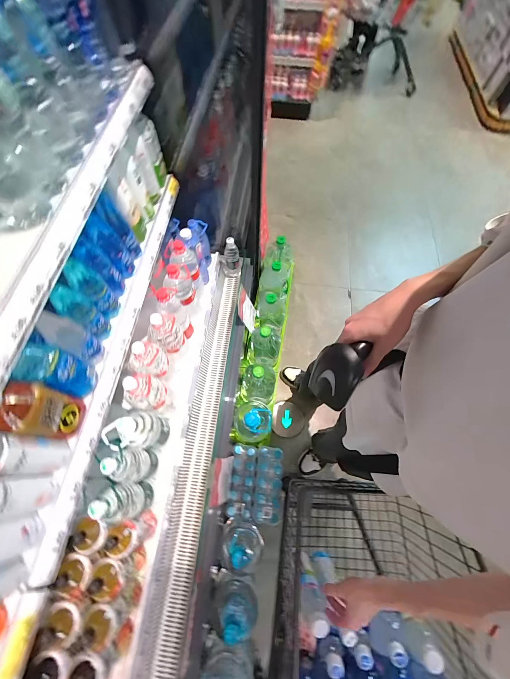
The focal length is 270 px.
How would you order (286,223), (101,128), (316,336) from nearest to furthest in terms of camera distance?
(101,128) < (316,336) < (286,223)

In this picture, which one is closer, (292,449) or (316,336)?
(292,449)

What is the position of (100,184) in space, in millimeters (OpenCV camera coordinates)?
(-307, -308, 537)

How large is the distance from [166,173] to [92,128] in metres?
0.35

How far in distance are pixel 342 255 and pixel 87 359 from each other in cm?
174.5

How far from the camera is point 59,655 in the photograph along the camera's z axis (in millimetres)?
620

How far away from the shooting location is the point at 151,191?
0.82 metres

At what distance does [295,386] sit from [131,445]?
86.2cm

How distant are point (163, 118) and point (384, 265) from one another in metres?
1.57

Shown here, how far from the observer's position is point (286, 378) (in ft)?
4.70

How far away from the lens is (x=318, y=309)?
5.269 feet

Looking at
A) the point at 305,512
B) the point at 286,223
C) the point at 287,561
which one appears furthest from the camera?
the point at 286,223

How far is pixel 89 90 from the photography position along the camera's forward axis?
0.54 meters

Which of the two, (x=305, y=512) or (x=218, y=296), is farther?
(x=218, y=296)

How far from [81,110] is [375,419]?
32.02 inches

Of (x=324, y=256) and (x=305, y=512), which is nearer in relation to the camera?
(x=305, y=512)

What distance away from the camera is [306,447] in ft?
4.30

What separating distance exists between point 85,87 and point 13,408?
0.62 m

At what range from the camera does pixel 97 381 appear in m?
0.65

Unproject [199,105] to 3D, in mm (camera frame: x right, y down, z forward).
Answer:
(-229, -967, 1113)

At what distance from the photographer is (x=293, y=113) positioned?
2285 mm

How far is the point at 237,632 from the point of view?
2.688ft

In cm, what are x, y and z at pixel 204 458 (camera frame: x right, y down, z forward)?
(-19.1, 45.1, 101.7)
